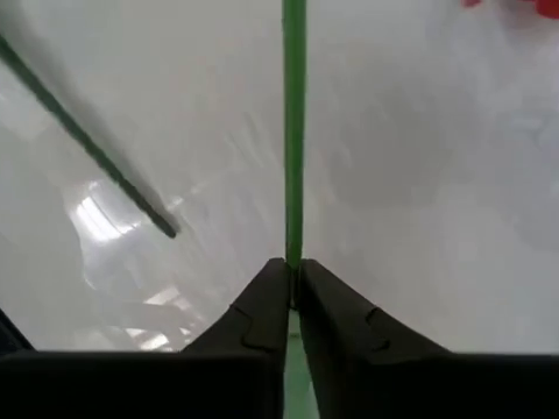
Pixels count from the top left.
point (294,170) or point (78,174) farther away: Point (78,174)
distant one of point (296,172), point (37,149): Point (37,149)
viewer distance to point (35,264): 19.5 cm
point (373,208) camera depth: 13.3 cm
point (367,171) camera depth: 12.9 cm
